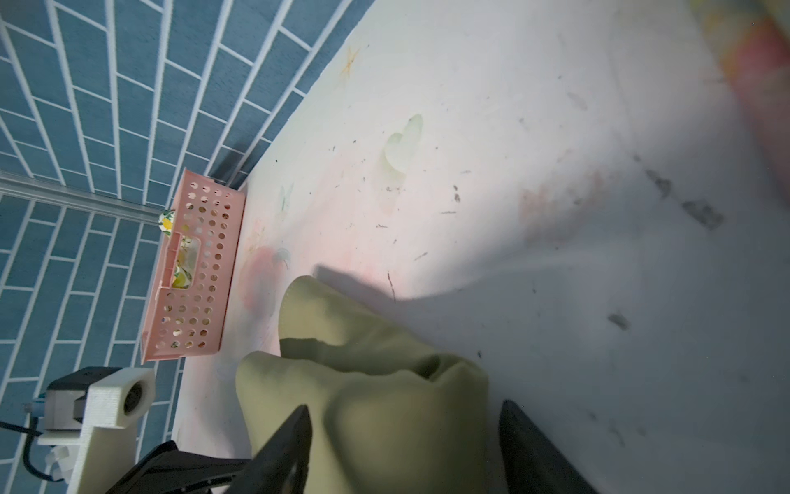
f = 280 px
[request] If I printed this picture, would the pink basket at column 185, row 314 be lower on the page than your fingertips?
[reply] No.
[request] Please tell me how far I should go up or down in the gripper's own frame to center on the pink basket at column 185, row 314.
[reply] Down 149 millimeters.
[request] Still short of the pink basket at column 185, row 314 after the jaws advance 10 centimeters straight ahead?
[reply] Yes.
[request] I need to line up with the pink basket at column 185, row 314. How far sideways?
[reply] Left 294 millimeters.
